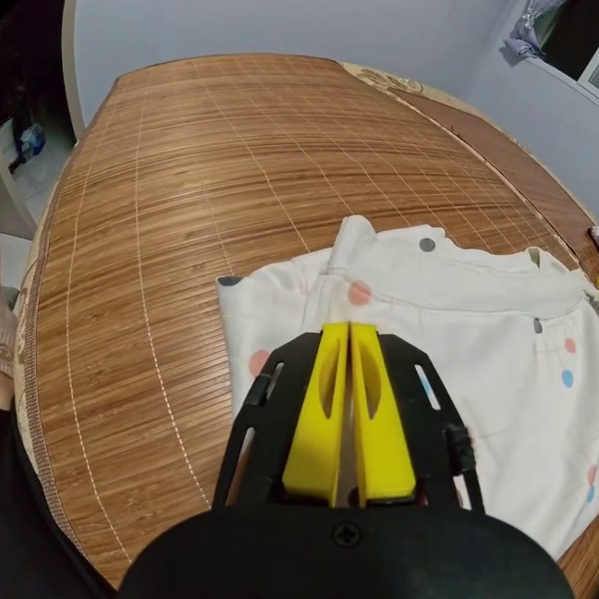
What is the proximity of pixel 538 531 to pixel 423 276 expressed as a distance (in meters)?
0.309

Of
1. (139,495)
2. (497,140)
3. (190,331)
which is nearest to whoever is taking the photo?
(139,495)

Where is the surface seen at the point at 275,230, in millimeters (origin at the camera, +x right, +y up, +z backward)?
(-29, 80, -302)

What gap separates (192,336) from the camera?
0.222 meters

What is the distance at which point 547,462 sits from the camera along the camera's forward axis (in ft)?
0.493

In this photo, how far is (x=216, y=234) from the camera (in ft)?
0.947

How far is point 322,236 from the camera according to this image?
308 mm

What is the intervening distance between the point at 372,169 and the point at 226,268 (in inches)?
12.47

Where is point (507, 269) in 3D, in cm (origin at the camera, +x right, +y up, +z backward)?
(31.9, 5.7, -32.1)

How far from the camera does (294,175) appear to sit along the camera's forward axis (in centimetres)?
37.2

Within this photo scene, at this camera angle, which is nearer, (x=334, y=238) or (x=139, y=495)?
(x=139, y=495)

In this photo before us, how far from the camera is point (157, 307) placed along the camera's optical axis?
0.232 meters

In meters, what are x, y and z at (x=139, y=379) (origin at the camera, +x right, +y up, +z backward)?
(-0.138, -0.062, -0.195)

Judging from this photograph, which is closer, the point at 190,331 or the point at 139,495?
the point at 139,495

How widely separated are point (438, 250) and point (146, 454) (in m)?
0.383

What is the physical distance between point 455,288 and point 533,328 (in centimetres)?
13.2

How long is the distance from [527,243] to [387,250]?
39.5 cm

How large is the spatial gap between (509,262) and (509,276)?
0.045 m

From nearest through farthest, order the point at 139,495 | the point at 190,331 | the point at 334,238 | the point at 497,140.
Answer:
the point at 139,495
the point at 190,331
the point at 334,238
the point at 497,140

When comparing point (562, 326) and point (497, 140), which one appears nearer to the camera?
point (562, 326)

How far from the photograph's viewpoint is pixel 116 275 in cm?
24.4

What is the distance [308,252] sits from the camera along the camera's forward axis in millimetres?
291

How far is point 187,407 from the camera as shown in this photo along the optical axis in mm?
189
